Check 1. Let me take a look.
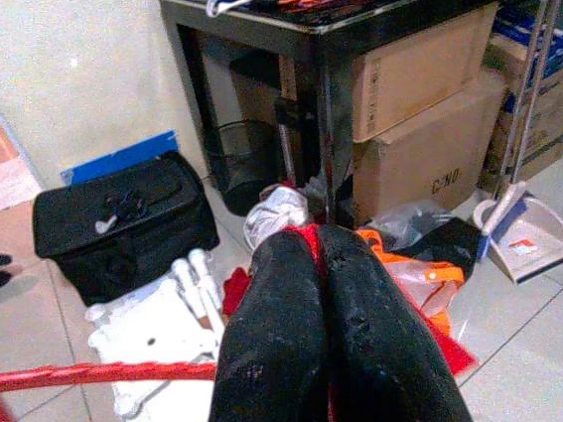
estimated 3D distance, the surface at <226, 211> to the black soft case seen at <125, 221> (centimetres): 36
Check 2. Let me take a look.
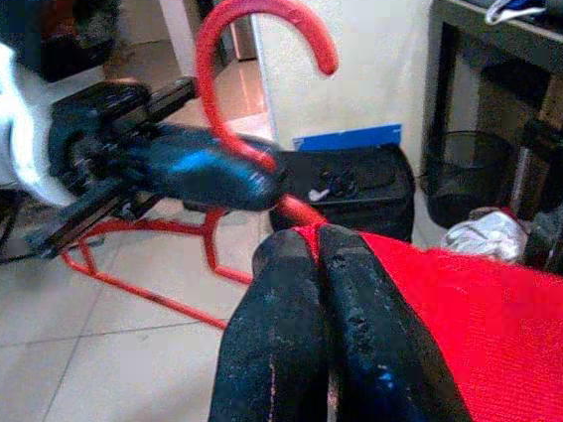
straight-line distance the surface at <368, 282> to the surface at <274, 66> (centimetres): 127
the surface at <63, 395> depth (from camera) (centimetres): 105
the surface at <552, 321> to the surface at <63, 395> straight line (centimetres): 123
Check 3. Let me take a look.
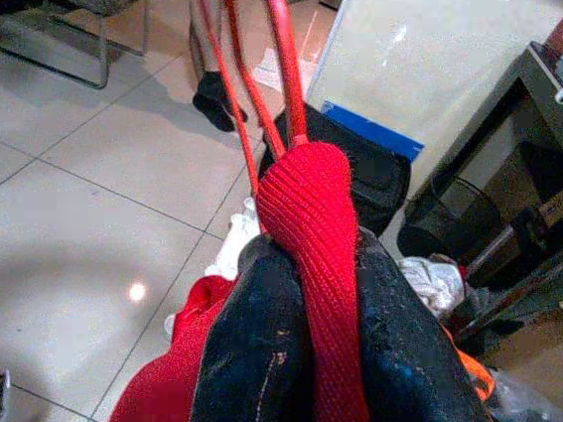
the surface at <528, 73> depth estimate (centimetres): 101
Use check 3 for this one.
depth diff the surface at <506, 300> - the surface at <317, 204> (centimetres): 74
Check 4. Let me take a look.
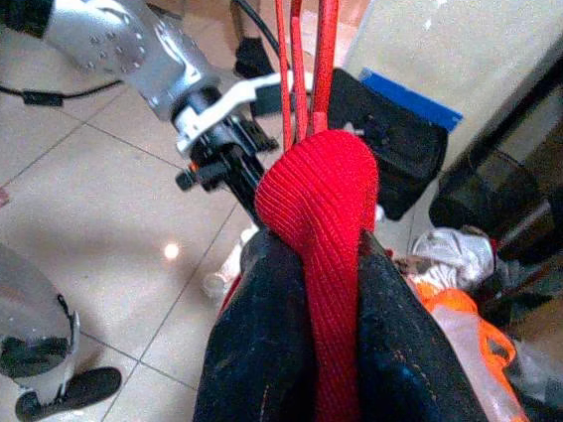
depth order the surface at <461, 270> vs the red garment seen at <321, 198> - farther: surface at <461, 270>
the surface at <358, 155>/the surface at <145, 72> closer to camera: surface at <358, 155>
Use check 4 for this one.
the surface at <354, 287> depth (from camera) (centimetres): 6
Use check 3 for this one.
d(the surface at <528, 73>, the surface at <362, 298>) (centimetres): 119
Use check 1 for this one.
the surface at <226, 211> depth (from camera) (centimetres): 133
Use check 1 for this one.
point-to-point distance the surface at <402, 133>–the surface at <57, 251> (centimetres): 90
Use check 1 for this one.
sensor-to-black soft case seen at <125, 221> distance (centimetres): 106
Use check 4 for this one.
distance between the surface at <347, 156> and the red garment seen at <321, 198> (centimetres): 1
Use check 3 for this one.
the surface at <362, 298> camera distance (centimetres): 6
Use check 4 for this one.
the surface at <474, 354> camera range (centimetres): 81
